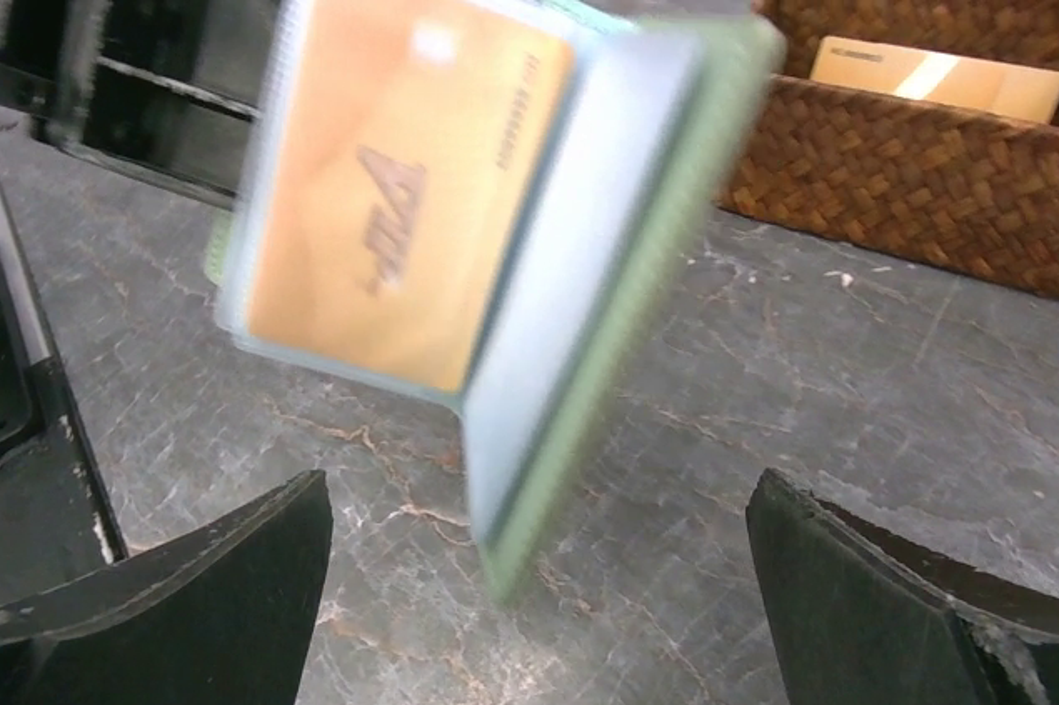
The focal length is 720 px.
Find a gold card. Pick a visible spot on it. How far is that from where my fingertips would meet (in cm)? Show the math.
Where the fingertips would meet: pixel (539, 483), depth ≈ 15.0 cm
Gold card: pixel (429, 79), depth ≈ 15.5 cm
Ahead = object depth - fingertip depth = 15.5 - 15.0 = 0.5 cm
Right of the fingertips ≈ -2.4 cm
Down from the fingertips ≈ -8.6 cm
Total distance = √(ahead² + right² + down²) = √(0.5² + (-2.4)² + (-8.6)²) = 8.9 cm
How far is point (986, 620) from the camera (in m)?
0.073
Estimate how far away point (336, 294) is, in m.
0.169
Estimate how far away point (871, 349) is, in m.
0.309
